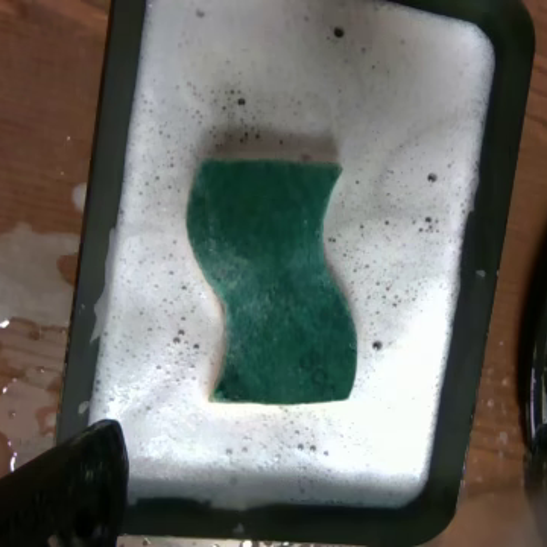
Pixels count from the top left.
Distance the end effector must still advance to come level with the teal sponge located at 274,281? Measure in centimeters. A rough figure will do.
approximately 13 cm
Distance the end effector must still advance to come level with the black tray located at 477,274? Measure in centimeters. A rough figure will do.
approximately 16 cm
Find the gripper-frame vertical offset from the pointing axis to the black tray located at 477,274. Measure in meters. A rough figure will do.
0.04 m down
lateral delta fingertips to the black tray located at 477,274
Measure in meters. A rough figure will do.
0.08 m right
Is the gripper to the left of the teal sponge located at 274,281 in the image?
nope
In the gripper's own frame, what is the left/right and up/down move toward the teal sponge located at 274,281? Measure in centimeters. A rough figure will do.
2 cm left, 3 cm down
